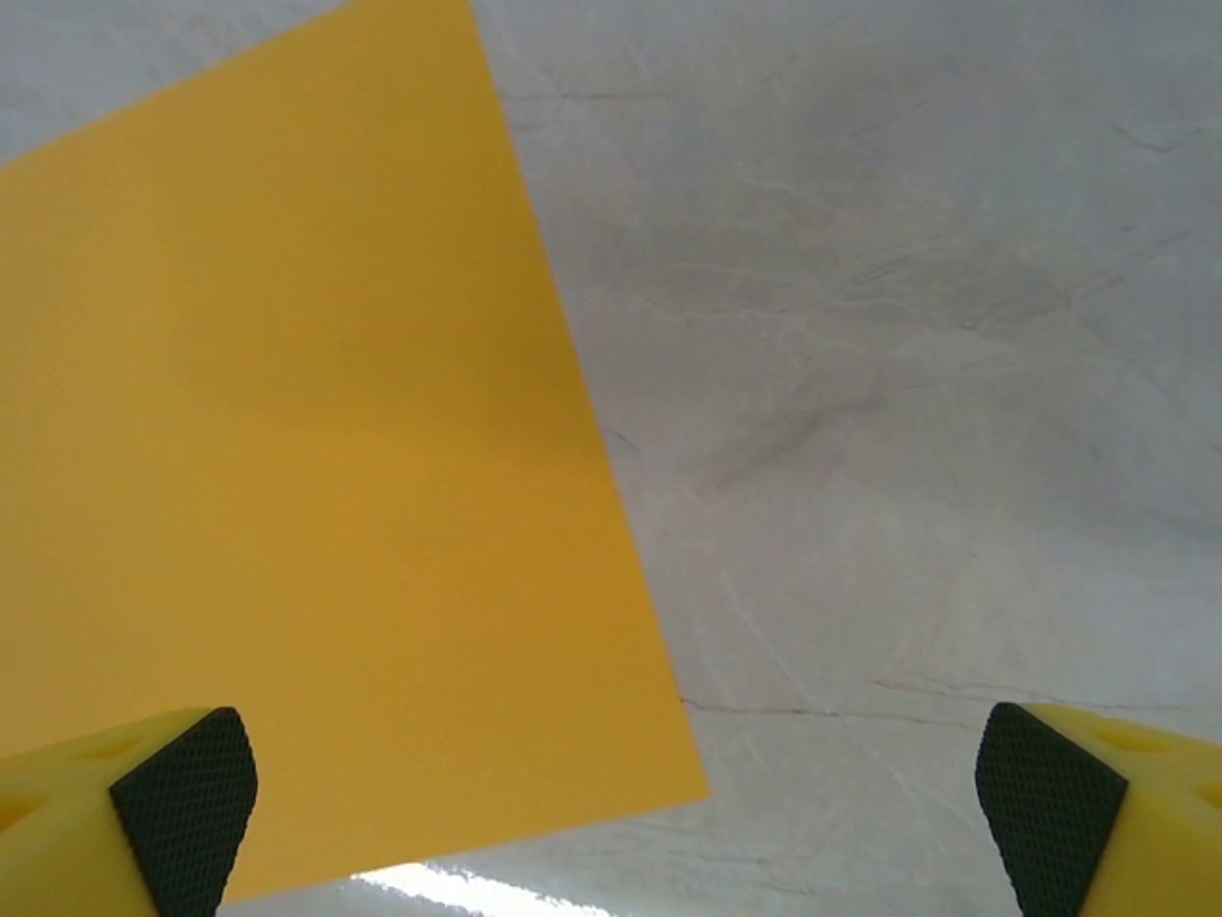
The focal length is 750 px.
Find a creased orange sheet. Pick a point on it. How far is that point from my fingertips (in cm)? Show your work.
Where the fingertips would meet: pixel (614, 744), depth ≈ 9.3 cm
Creased orange sheet: pixel (308, 488), depth ≈ 17.4 cm
Ahead = object depth - fingertip depth = 17.4 - 9.3 = 8.1 cm
Right of the fingertips ≈ -7.0 cm
Down from the fingertips ≈ -2.9 cm
Distance = √(ahead² + right² + down²) = √(8.1² + (-7.0)² + (-2.9)²) = 11.1 cm
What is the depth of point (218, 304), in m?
0.178
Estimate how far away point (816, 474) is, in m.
0.152
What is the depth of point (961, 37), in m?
0.146
